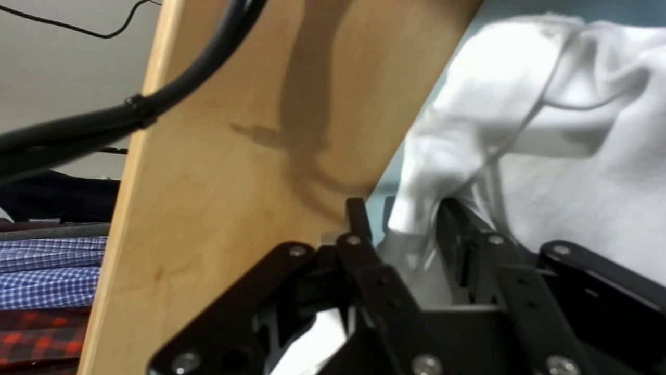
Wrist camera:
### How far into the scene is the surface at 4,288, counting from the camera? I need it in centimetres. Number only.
62.2

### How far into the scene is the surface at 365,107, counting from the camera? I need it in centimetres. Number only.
18.3

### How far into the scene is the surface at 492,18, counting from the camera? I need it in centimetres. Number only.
16.5

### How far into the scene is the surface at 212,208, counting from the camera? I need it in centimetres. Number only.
18.1

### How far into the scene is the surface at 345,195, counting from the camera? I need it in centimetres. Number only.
21.6

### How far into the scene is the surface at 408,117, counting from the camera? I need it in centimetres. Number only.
20.0

